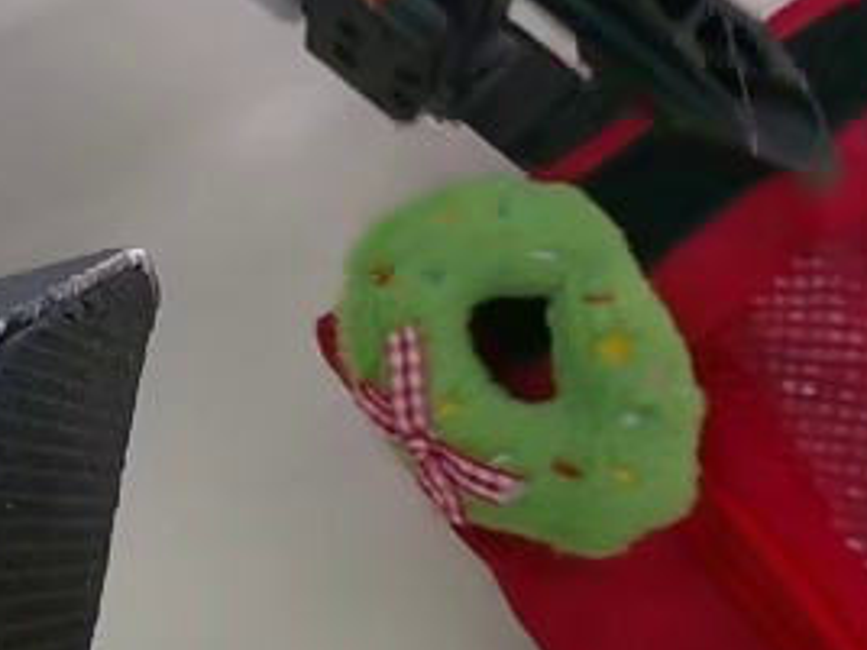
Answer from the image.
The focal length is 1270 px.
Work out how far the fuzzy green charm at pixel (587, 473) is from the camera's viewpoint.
It's 0.247 m away.
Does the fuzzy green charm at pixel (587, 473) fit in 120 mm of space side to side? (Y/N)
Y
